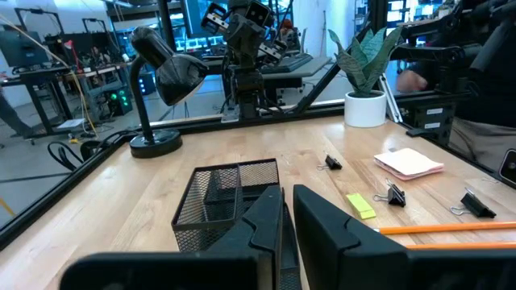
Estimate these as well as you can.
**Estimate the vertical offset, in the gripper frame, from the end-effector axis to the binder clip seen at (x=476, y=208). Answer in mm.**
127 mm down

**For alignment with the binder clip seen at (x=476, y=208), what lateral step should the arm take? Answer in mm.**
260 mm to the right

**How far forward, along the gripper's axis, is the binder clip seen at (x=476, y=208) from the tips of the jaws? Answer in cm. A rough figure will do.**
Around 18 cm

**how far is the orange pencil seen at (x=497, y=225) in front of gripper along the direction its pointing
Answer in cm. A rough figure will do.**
Around 16 cm

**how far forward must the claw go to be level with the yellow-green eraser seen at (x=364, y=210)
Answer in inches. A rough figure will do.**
Around 8 in

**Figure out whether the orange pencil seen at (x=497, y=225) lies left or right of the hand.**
Right

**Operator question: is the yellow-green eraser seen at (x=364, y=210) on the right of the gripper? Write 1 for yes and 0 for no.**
1

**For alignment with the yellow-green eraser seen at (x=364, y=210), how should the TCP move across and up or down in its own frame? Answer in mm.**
130 mm to the right, 144 mm down

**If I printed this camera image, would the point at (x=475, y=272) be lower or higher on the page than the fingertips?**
Lower

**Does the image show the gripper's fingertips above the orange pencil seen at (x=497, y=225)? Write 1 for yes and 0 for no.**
1

